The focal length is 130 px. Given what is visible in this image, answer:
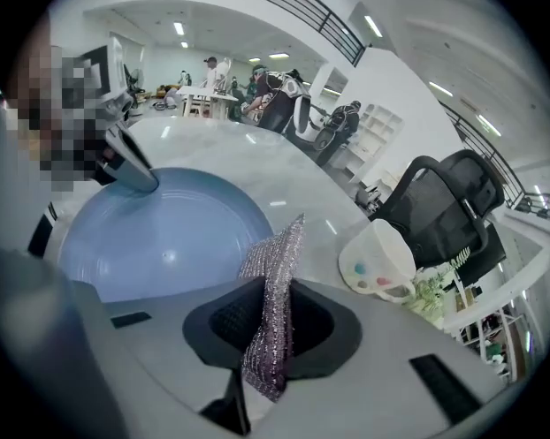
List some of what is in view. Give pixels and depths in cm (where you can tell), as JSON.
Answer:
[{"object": "plate", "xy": [159, 229], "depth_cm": 13.8}, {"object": "scrubber", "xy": [272, 308], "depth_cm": 8.4}, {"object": "black office chair", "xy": [442, 212]}]

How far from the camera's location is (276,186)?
0.293 m

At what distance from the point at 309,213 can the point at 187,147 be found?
333 millimetres

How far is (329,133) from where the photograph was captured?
2.057 meters

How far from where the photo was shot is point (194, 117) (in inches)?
17.00

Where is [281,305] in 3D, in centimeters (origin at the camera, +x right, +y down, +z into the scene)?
(0.4, 5.9, 8.4)

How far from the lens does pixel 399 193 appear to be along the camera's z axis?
16.50 inches

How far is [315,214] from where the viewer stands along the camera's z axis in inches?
10.99

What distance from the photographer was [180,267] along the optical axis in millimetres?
126

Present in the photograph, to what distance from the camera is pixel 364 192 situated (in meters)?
0.827

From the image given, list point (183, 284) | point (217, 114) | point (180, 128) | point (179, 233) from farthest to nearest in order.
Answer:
point (217, 114) → point (180, 128) → point (179, 233) → point (183, 284)

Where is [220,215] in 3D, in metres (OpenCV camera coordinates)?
(-0.077, -0.005, 0.182)

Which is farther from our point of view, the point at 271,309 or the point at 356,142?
the point at 356,142

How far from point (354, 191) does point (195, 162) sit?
2.997m

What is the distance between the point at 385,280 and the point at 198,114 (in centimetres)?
250.3

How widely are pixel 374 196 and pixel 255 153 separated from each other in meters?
2.608

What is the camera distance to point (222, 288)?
80mm

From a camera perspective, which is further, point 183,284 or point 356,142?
point 356,142
